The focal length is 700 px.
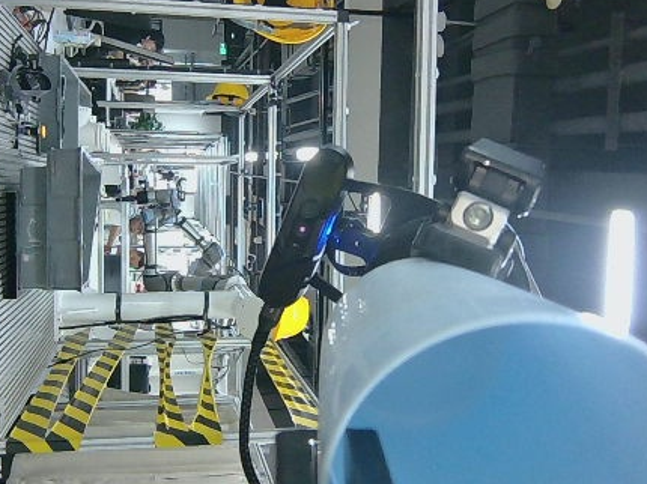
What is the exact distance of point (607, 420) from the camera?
16.7 centimetres

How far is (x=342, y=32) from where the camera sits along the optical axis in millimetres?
1928

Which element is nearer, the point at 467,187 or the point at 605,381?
the point at 605,381

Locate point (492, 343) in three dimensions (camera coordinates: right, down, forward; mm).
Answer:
(46, 28, 196)

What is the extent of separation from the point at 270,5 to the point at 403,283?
187.7 centimetres

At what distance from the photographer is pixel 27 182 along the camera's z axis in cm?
185.4

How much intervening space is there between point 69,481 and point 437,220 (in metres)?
2.755

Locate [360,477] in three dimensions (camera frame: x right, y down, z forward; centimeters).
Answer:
(0.7, 4.5, 13.6)

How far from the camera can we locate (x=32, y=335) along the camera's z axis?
2.123 meters

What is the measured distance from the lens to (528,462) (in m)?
0.188

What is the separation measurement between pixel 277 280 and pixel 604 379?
22.2 cm

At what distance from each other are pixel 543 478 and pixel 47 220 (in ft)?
6.161

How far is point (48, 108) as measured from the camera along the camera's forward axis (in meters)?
2.129

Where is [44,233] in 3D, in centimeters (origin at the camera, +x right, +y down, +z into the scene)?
(-76.6, -2.2, 186.9)

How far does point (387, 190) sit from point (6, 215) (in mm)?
1717

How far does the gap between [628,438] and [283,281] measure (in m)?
0.225

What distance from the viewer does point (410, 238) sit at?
1.017ft

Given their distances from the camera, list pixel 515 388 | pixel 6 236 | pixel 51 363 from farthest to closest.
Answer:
pixel 51 363 → pixel 6 236 → pixel 515 388

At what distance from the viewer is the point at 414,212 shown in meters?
0.333

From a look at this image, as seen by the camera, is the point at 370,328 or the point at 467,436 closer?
the point at 370,328

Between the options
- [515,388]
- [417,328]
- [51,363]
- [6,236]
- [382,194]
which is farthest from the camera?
[51,363]

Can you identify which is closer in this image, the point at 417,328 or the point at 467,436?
the point at 417,328

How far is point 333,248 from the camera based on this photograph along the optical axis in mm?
371
